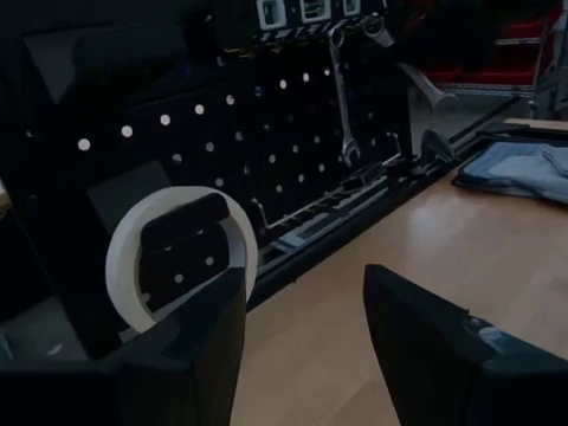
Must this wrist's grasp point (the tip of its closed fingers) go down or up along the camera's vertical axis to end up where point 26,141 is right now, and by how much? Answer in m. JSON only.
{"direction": "up", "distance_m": 0.065}

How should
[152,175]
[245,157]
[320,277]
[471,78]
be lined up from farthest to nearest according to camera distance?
[471,78], [320,277], [245,157], [152,175]

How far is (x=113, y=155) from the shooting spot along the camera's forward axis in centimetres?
27.0

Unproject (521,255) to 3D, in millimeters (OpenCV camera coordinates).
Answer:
(233, 41, 384)

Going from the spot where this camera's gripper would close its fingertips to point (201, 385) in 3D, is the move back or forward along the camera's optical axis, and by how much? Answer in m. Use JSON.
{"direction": "back", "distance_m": 0.048}

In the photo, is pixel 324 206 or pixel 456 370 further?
pixel 324 206

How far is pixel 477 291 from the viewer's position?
34.7cm

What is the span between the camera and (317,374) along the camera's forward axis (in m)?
0.288

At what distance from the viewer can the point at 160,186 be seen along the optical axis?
0.939 feet

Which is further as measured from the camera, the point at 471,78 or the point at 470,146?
the point at 471,78

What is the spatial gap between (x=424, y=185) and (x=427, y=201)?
4.1 centimetres

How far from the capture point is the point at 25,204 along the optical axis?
236 mm

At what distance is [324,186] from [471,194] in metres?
0.215

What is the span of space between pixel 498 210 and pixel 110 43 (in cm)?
44.2

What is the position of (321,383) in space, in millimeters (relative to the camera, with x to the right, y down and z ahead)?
(27, 125, 280)

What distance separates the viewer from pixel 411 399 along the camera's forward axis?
3.08 inches

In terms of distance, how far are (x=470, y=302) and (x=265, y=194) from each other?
0.207 m

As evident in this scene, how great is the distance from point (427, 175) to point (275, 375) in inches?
14.61

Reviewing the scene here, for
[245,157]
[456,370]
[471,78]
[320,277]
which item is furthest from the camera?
[471,78]

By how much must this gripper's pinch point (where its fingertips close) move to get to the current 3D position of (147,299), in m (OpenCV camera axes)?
(-0.087, 0.032, 0.115)

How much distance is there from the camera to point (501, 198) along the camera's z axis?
1.606ft

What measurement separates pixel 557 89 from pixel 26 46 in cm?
370.9

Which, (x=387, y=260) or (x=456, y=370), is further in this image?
(x=387, y=260)

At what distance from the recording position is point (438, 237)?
43.0 cm

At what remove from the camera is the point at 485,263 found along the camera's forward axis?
380 mm

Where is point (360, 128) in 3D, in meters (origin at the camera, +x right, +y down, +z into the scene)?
(0.088, -0.099, 0.452)

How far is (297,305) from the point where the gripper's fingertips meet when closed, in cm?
25.9
